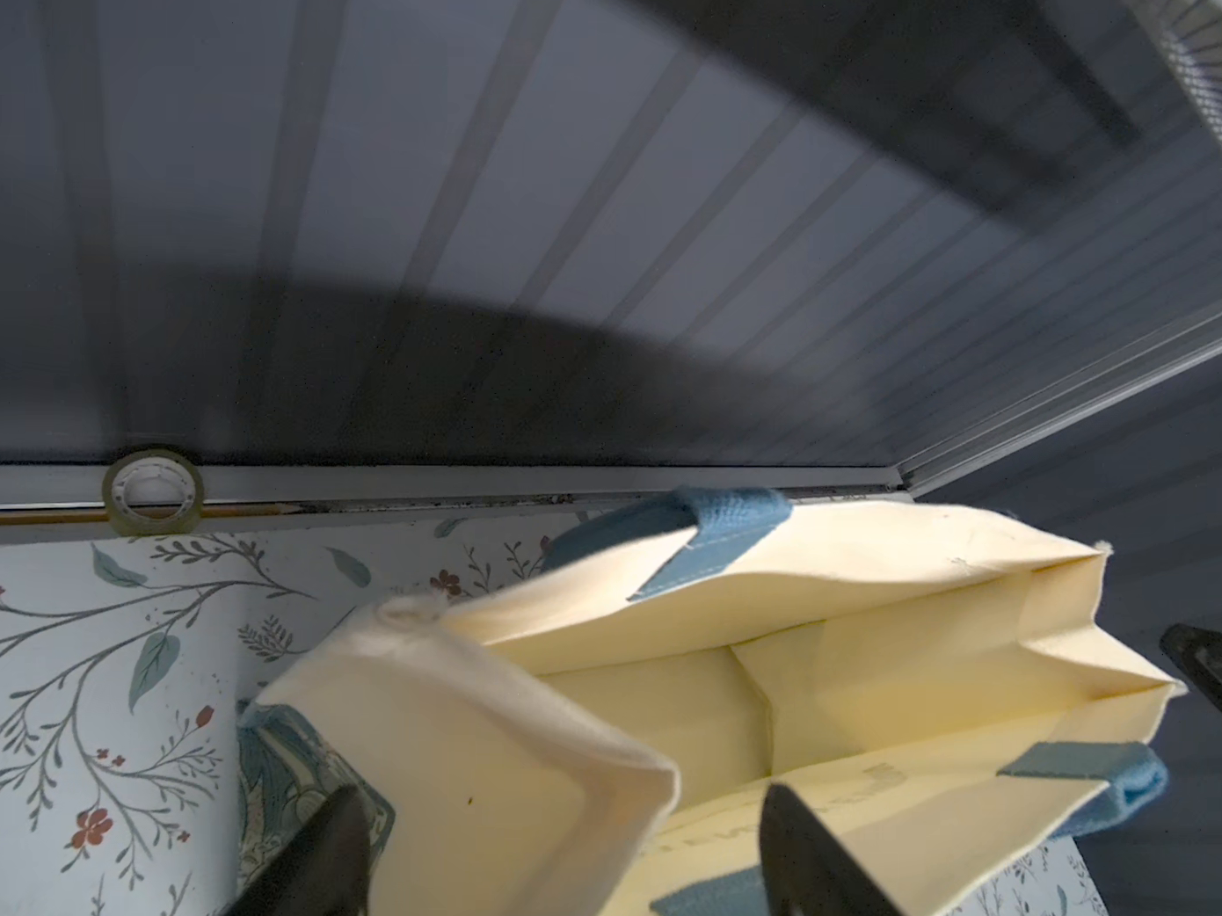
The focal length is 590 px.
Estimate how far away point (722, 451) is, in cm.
55.1
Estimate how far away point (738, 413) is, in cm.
48.3
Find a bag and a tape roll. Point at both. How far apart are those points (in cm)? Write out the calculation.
Bag: pixel (868, 650), depth ≈ 33.1 cm
Tape roll: pixel (152, 486), depth ≈ 30.5 cm
Gap in the image plane ≈ 39.2 cm
Depth gap = 33.1 − 30.5 = 2.6 cm
Total distance = √(gap in the image plane² + depth gap²) = √(39.2² + 2.6²) = 39.3 cm
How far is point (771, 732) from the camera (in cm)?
40.7
